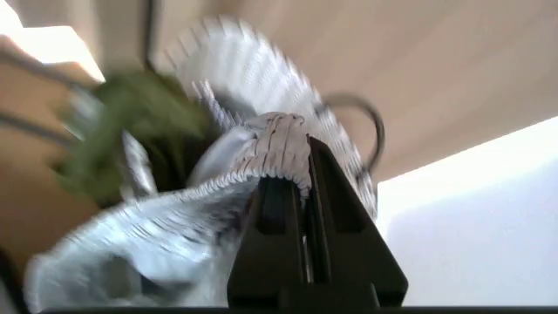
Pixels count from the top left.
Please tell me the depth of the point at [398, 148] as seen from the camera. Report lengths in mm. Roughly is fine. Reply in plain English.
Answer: The camera is 841 millimetres from the point at [398, 148].
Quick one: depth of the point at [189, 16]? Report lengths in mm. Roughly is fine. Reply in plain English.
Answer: Looks like 672 millimetres.
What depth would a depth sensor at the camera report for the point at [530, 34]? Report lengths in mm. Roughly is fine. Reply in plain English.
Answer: 514 millimetres.
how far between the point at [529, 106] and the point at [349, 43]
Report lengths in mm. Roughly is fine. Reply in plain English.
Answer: approx 411 millimetres
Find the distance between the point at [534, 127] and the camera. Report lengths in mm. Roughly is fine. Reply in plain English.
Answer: It's roughly 621 millimetres from the lens.
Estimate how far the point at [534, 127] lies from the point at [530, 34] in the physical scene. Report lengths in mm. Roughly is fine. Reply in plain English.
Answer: About 221 millimetres, straight-line.
